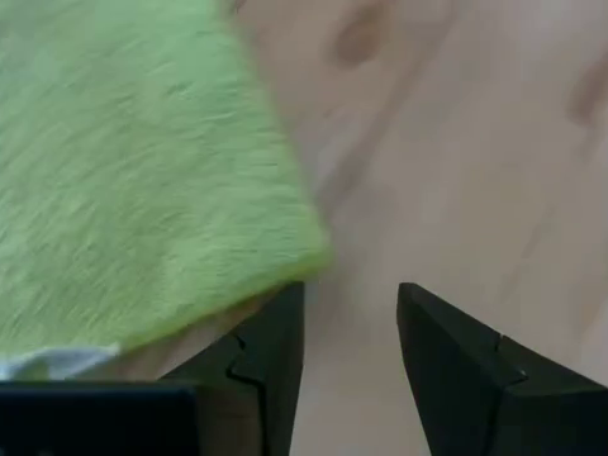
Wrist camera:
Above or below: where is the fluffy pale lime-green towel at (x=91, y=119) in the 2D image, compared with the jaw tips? above
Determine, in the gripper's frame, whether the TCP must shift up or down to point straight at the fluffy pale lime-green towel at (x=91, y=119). up
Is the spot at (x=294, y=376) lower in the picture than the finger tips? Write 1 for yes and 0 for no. 1
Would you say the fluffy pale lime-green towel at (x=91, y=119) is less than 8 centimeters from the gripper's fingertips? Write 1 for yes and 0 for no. 0
